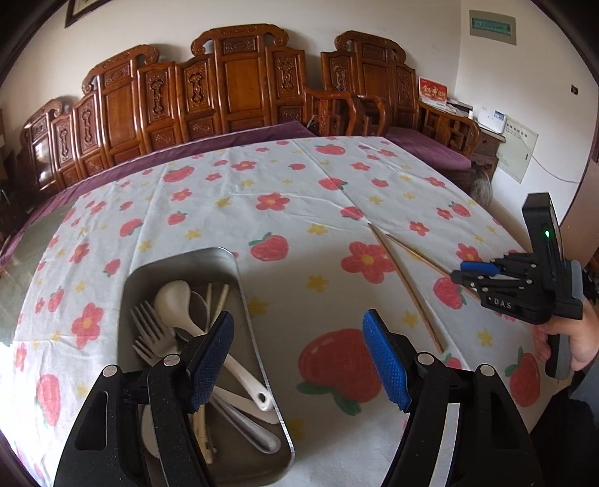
<question>Quick one: depth of the chopsticks at column 407, row 284? In meters, please. Just the number.</question>
<answer>0.254</answer>
<question>distance from camera to pixel column 382, row 292? In meters, please. Just the number.</question>
<answer>0.247</answer>
<question>How far is pixel column 286, row 113 from where the picture was taken? In meters, please. Just the number.</question>
<answer>1.088</answer>
<question>How much distance separates the camera from pixel column 269, row 197? In meters, please. Just the number.</question>
<answer>0.379</answer>
